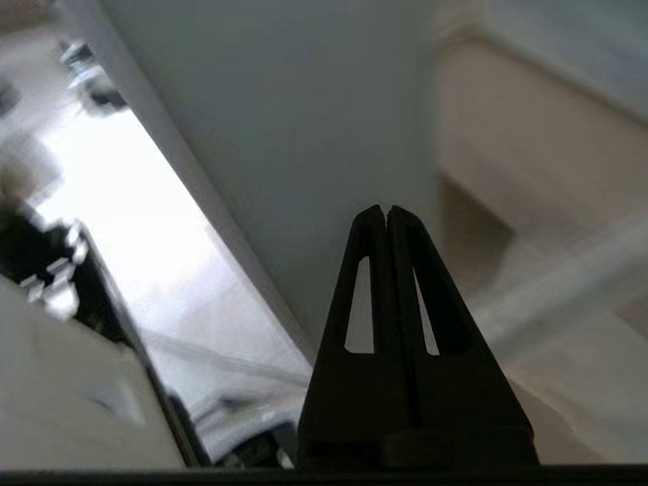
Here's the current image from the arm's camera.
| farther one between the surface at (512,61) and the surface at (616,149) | the surface at (512,61) |
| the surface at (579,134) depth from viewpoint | 446 mm |
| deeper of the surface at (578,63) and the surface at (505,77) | the surface at (505,77) |
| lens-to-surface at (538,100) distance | 493 mm |
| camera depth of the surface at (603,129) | 439 mm |
